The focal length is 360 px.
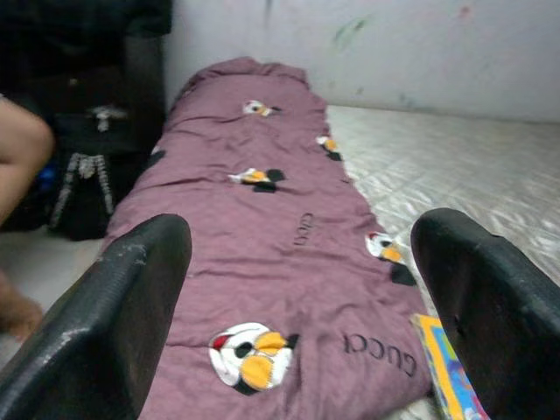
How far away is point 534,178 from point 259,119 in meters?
0.805

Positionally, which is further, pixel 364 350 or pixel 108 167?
pixel 108 167

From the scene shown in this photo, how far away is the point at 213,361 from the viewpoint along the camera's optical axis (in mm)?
394

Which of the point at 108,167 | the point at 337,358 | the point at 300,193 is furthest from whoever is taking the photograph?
the point at 108,167

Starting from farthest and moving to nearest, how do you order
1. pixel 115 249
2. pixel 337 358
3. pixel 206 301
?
pixel 206 301, pixel 337 358, pixel 115 249

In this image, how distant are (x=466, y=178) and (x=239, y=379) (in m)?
0.828

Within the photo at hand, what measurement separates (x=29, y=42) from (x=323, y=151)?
82.1cm

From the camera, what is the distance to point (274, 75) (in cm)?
131.2

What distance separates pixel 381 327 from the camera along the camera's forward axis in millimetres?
429

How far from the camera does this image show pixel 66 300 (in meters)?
0.060

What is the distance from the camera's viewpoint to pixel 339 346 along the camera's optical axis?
1.296 ft

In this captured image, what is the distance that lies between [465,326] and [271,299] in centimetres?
42.5

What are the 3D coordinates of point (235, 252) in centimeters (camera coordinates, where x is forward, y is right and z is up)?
(57.0, -7.3, -6.9)

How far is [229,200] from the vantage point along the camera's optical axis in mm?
709

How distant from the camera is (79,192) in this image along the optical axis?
107.8cm

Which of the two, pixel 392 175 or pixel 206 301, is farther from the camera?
pixel 392 175

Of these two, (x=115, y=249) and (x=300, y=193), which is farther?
(x=300, y=193)

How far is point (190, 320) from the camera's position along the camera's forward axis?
0.439 metres

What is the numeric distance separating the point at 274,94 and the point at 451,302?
1.224m

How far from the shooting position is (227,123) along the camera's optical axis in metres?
1.046

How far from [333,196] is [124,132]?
724 mm

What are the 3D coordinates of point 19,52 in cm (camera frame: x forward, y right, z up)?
(95.2, -69.7, 41.7)

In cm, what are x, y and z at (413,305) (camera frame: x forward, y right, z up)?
(51.6, 19.1, -14.0)
